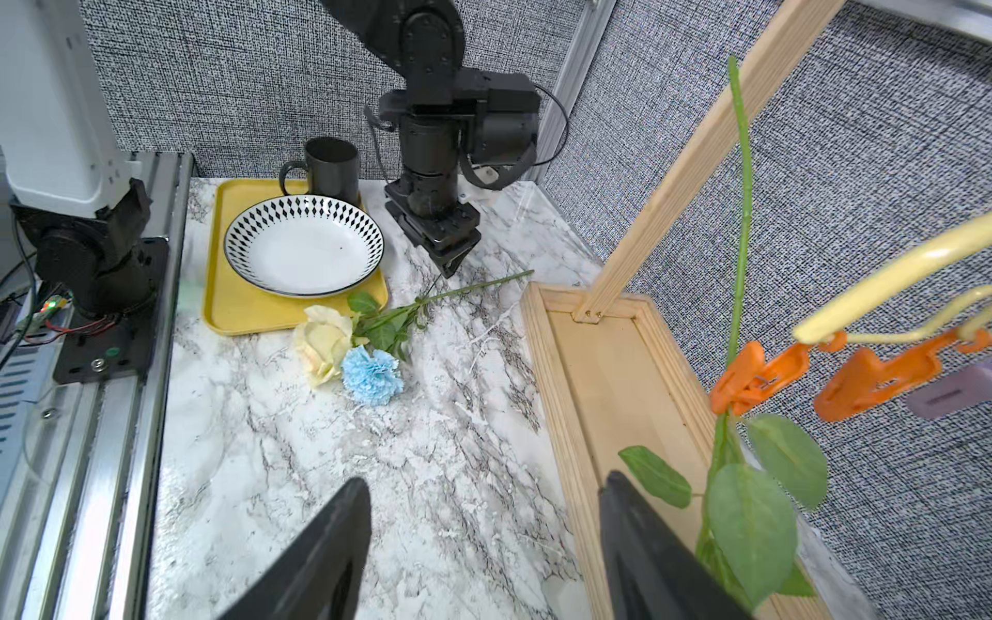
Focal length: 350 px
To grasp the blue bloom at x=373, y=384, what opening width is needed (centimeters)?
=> 6.3 centimeters.
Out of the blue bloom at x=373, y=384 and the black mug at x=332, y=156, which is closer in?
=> The blue bloom.
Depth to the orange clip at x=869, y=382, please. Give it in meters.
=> 0.186 meters.
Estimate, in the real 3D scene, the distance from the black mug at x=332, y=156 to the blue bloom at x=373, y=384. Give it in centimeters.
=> 41.0 centimeters.
